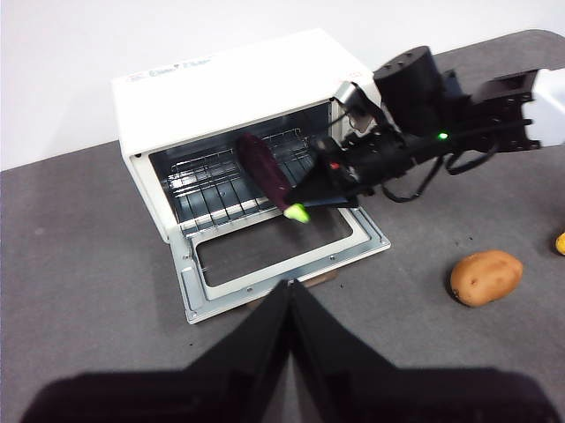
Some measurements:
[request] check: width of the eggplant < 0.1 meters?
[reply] yes
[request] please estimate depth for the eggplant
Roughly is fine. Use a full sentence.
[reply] The distance between the lens and the eggplant is 0.58 meters.
